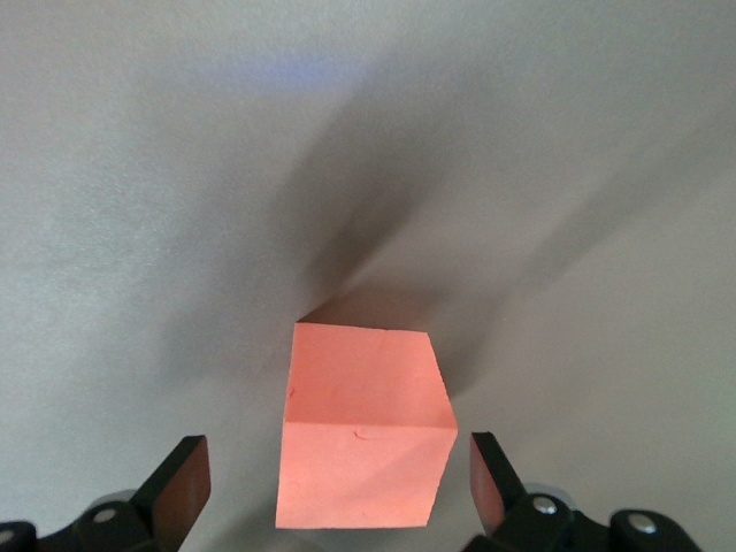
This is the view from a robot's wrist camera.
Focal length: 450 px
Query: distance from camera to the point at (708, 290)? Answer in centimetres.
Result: I'd say 20.7 centimetres.
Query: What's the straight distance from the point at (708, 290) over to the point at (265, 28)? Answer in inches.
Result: Roughly 8.7 inches.
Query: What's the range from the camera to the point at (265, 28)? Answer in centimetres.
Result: The camera is 14.3 centimetres from the point at (265, 28).
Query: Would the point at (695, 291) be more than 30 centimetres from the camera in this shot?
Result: No
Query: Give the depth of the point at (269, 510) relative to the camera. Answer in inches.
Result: Depth: 10.4 inches.
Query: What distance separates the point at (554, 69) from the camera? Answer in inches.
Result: The depth is 6.1 inches.
